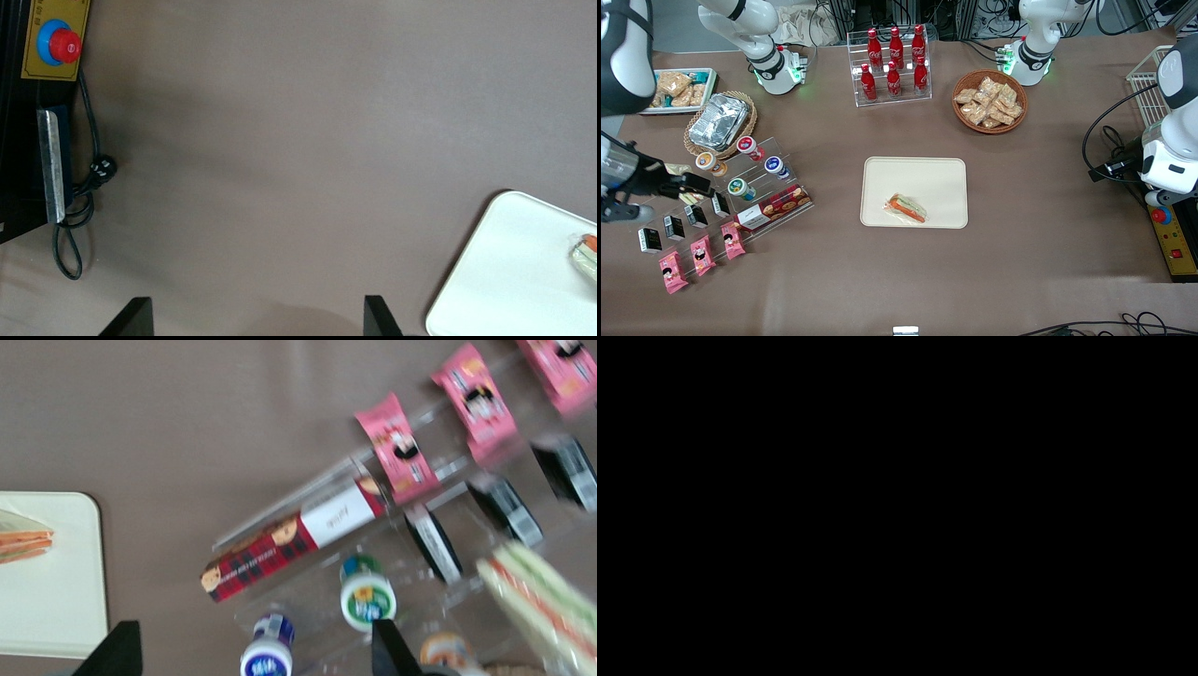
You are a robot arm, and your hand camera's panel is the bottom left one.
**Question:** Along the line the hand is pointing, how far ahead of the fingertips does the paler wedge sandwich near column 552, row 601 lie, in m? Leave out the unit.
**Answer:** 0.191

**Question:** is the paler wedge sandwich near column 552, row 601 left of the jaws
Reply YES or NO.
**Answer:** NO

